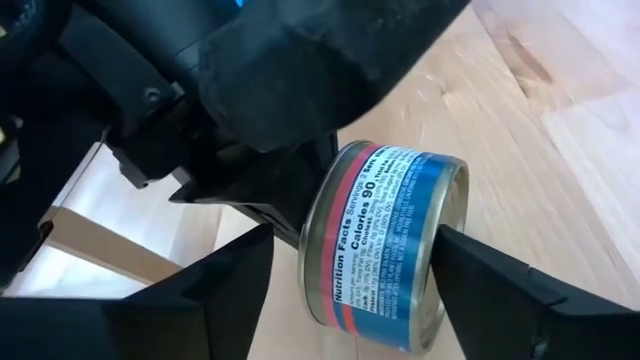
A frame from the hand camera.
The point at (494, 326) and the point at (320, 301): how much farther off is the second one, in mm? 32 mm
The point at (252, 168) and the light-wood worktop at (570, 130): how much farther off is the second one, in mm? 72 mm
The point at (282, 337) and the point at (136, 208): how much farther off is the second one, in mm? 144 mm
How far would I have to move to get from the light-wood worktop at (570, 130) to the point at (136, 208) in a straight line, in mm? 356 mm
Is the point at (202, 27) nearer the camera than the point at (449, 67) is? Yes
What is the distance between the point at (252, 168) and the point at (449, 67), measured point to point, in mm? 198 mm
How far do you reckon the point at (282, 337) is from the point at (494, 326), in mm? 130 mm
